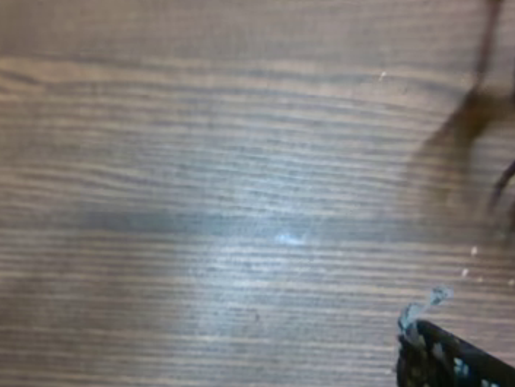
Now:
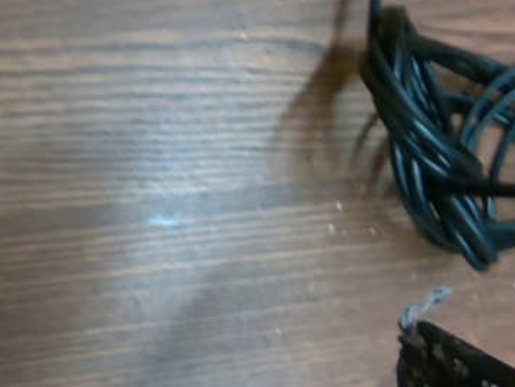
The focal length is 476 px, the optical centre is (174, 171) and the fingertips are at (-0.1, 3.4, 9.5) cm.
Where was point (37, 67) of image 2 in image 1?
[187, 84]
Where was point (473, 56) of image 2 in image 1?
out of view
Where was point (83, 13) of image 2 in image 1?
[233, 41]
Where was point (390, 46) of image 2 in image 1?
out of view
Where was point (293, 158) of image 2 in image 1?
[427, 196]
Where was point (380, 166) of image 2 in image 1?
out of view
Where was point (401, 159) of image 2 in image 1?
out of view
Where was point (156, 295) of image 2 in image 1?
[277, 312]
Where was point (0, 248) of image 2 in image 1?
[136, 243]
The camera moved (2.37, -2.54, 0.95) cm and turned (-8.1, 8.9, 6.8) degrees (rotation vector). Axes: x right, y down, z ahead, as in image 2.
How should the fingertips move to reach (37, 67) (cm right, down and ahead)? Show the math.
Match in image 1: (187, 84)
Lens distortion: small
Without the rotation = (187, 84) rotated by (8.1, -8.9, -6.8) degrees = (97, 14)
Parallax in x = 97 - 37 = 60 px
Pixels from centre = 97 - 174 = -77 px
Depth = (focal length · move right - pixels from centre · move ahead) / parallax = (476 · 2.37 - (-77) · 0.95) / 60 = (1128.12 - (-73.15)) / 60 = 1201.27 / 60 = 20.0 cm
Right of the camera = (x - centre x) · depth / focal length = (37 - 174) · 20.0 / 476 = -5.8 cm
Down from the camera = (y - centre y) · depth / focal length = (67 - 171) · 20.0 / 476 = -4.4 cm
From the fingertips = (right, down, depth) - fingertips = (-5.8, -4.4, 20.0) - (-0.1, 3.4, 9.5) = (-5.7, -7.8, 10.5) cm
Between the fingers? no
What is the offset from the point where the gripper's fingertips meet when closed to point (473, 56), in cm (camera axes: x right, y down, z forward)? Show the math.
Match in image 1: out of view, so can't triangulate
Depth by eye ≈ 20.7 cm
Right of the camera = (x - centre x) · depth / focal length = (473 - 174) · 20.7 / 476 = 13.0 cm
Down from the camera = (y - centre y) · depth / focal length = (56 - 171) · 20.7 / 476 = -5.0 cm
From the fingertips = (right, down, depth) - fingertips = (13.0, -5.0, 20.7) - (-0.1, 3.4, 9.5) = (13.1, -8.4, 11.2) cm
Between the fingers? no
